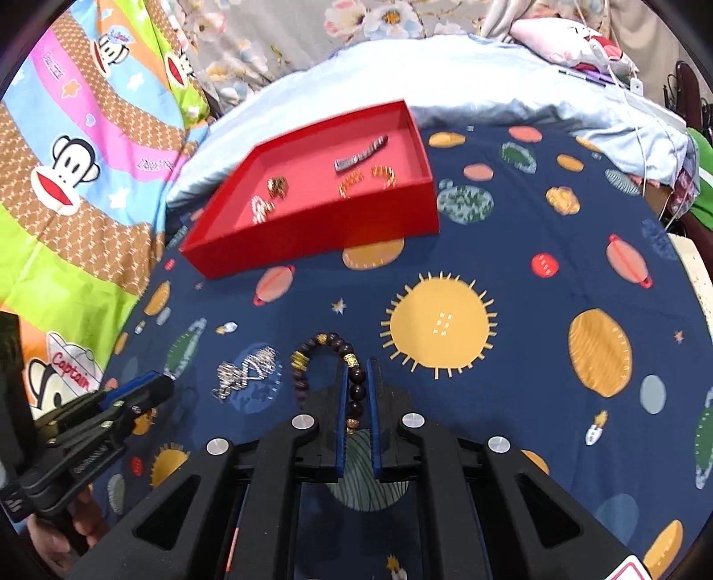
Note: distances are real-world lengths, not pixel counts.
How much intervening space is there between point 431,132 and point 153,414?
1.511 feet

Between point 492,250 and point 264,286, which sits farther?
point 264,286

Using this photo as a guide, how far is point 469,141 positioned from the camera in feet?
0.912

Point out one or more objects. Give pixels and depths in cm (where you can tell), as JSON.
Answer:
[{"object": "navy planet-print sheet", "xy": [556, 277], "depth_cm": 15.2}, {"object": "monkey-print blanket", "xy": [80, 147]}, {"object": "dark bead bracelet", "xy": [332, 343]}]

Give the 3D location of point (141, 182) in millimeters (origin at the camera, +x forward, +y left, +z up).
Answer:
(455, 508, 276)

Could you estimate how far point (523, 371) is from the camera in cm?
13.0

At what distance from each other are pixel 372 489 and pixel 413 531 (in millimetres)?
33

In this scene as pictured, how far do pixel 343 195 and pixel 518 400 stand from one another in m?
0.241

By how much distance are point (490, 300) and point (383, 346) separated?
74mm

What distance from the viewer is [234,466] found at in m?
0.060

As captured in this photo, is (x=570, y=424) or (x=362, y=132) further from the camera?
(x=362, y=132)

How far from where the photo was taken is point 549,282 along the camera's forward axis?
0.152m

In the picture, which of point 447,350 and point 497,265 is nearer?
point 447,350

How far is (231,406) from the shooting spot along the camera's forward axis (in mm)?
175

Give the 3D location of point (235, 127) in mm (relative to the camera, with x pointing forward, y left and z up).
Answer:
(584, 331, 466)

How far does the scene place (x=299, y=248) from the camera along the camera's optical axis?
22.6 cm

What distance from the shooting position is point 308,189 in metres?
0.310

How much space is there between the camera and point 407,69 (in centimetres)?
50.0
